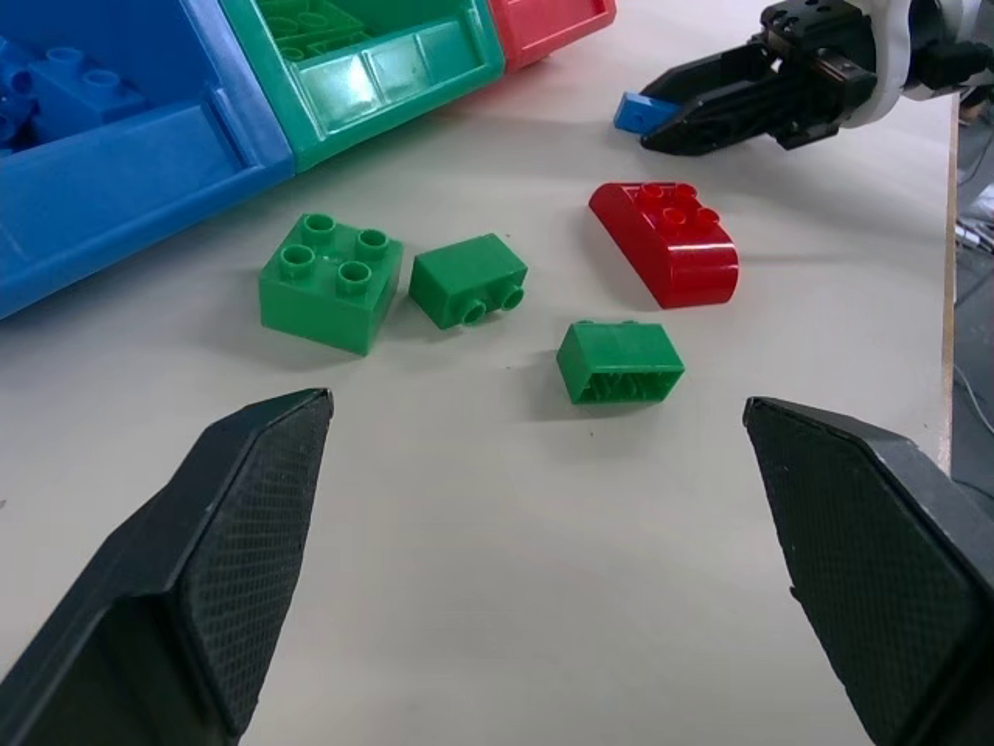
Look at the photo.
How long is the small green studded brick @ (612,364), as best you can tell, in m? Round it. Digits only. 0.04
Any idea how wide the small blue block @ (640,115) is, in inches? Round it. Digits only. 1
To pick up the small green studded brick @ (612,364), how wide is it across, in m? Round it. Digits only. 0.02
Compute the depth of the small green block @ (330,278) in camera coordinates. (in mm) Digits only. 164
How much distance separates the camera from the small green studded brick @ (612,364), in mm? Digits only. 169
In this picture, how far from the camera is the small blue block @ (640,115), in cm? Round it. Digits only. 29
